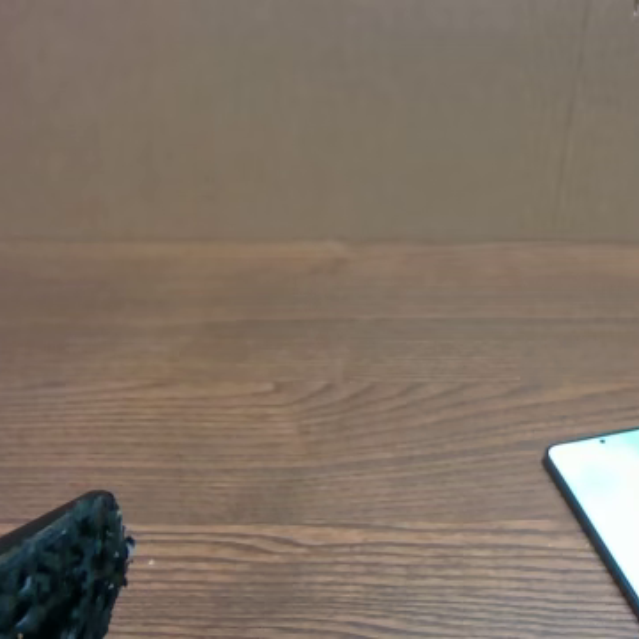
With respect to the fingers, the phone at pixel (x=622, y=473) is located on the right.
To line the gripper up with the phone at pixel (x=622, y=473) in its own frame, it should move 12 centimeters right and 14 centimeters down.
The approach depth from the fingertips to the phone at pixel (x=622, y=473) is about 18 centimeters.
